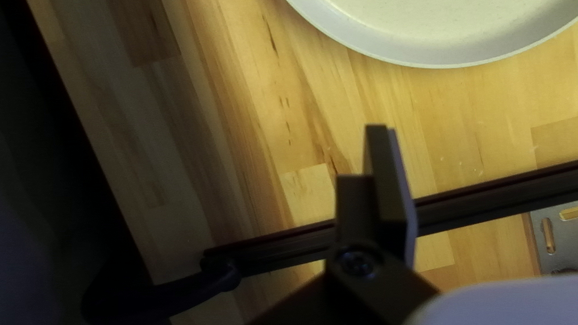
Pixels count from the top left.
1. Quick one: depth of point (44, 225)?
Roughly 51.3 cm from the viewpoint.
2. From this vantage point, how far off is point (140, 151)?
Roughly 42.6 cm.
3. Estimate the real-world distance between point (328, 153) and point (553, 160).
15.4 cm or so.
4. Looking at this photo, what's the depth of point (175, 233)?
It's about 44.9 cm away.
